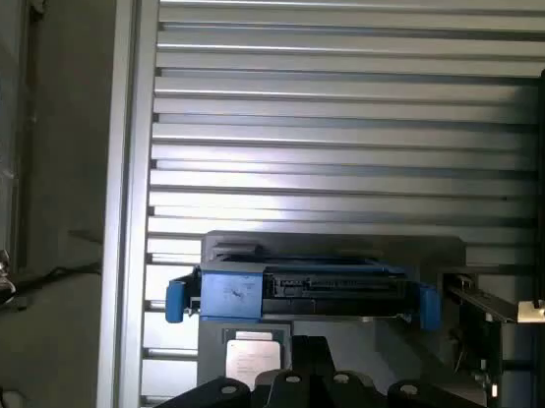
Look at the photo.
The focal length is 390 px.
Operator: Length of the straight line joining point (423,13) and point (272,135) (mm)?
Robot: 167 mm
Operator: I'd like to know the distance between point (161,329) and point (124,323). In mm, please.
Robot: 34 mm
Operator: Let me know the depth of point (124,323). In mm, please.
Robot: 332 mm
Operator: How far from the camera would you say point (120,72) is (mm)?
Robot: 333 mm
